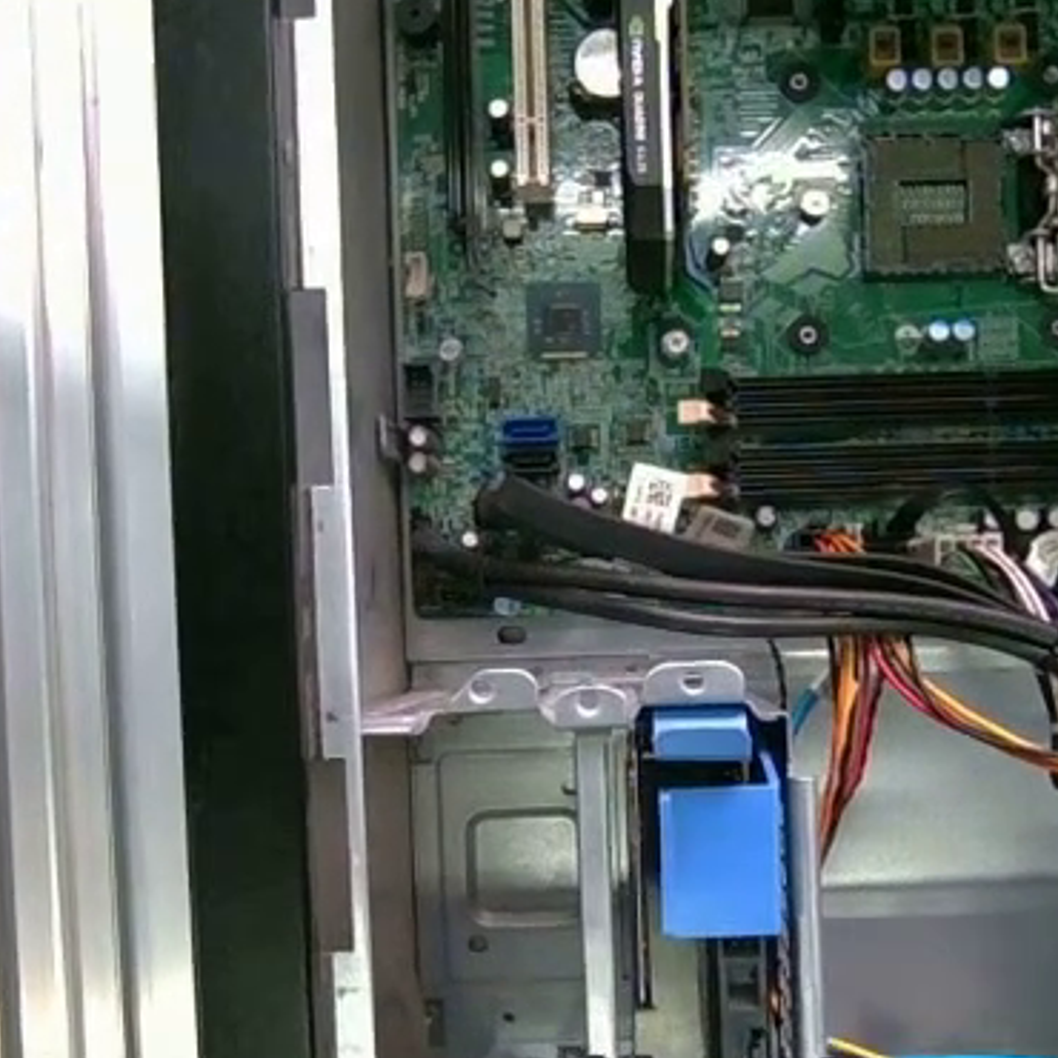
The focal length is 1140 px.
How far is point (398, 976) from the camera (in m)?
0.308
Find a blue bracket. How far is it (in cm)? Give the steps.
Location: (722, 830)
Endpoints: (713, 708), (725, 937)
Size in the image = √((725 - 713)² + (937 - 708)²) = 229 px
True size ≈ 3.9 cm
Depth = focal length × true size / size in the image = 1140 × 3.9 / 229 = 19.4 cm
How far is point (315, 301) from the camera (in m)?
0.181
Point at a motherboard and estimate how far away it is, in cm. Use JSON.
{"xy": [722, 201], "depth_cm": 33.2}
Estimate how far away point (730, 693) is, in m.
0.193
